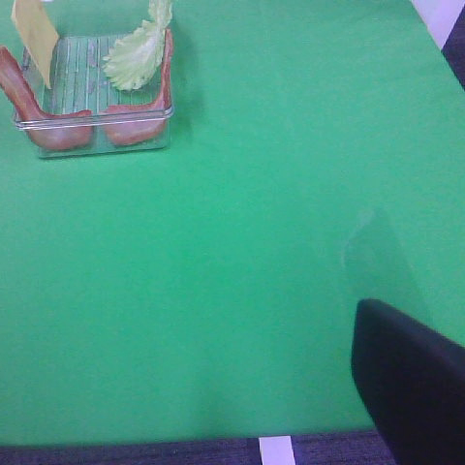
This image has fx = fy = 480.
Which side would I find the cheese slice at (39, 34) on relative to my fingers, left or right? left
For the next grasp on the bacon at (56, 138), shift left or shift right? left
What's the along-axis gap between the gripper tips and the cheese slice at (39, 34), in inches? 16.4 in
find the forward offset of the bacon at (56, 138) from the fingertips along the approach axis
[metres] 0.315 m
